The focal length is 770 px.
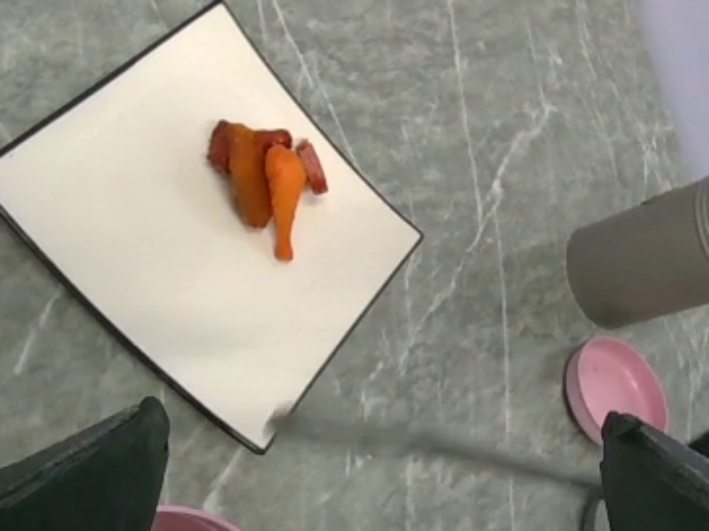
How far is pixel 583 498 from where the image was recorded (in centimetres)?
63.6

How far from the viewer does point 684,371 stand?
78.9 cm

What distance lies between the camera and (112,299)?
433mm

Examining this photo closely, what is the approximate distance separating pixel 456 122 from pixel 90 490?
59.5cm

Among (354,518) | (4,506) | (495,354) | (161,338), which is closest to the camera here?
(4,506)

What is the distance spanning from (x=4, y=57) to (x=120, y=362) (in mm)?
183

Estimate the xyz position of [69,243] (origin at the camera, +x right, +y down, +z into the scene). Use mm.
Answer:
(-153, -11, 427)

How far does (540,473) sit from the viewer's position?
613 millimetres

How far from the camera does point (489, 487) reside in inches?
22.68

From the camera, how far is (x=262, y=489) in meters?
0.466

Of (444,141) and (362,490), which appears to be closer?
(362,490)

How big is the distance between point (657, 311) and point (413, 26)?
333 millimetres

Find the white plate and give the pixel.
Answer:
(122,252)

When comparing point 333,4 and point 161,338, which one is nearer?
point 161,338

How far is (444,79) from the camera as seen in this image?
2.238 ft

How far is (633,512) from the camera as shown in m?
0.121

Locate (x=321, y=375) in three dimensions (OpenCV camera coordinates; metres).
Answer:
(-0.022, 0.075, 0.516)

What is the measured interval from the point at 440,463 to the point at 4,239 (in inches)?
12.75
